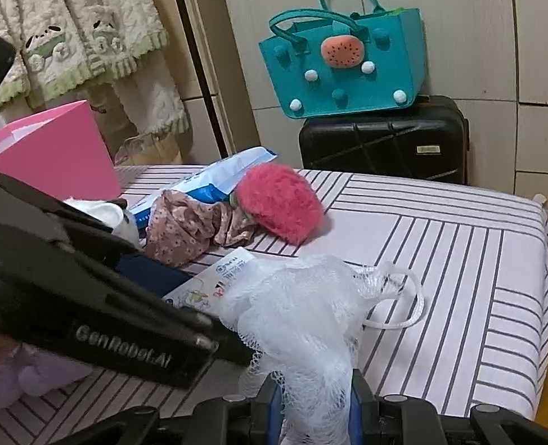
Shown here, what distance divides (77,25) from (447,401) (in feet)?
3.905

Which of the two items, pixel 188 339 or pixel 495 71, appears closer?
pixel 188 339

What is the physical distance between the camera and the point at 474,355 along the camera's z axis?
0.167 metres

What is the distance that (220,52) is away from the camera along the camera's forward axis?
124.4cm

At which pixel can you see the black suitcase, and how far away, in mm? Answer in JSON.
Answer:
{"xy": [383, 140], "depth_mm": 812}

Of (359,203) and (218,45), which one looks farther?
(218,45)

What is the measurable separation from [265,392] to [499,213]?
0.221 metres

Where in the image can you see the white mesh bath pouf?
[302, 309]

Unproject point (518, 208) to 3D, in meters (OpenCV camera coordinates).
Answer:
(0.169, -0.015, 0.258)

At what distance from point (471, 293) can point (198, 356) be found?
5.73 inches

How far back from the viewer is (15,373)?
0.618 ft

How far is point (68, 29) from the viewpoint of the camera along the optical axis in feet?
3.029

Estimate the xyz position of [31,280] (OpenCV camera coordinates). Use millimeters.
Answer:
(-65, 13, 98)

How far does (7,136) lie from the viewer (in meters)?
0.469

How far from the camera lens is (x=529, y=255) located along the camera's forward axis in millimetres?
215

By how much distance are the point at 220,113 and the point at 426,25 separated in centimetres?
71.0

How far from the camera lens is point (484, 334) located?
0.175 metres

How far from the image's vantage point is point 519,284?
197mm

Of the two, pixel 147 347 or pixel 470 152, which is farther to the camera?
pixel 470 152
